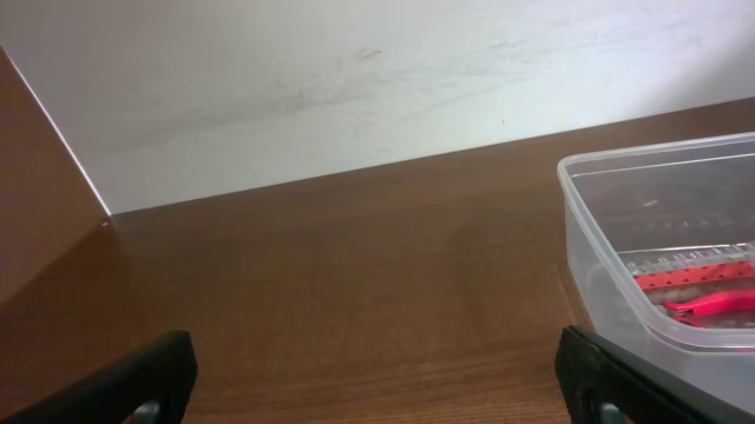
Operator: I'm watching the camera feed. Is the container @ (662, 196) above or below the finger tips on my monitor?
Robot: In the photo, the container @ (662, 196) is above the finger tips.
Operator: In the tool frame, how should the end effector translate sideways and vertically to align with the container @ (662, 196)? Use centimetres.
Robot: To line the gripper up with the container @ (662, 196) in its own frame, it should move 23.1 centimetres to the right and 5.1 centimetres down.
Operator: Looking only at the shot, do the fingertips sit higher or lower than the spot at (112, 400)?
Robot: In the shot, the fingertips appear higher than the spot at (112, 400).
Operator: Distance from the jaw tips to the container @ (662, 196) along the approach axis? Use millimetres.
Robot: 212 millimetres along the approach axis.
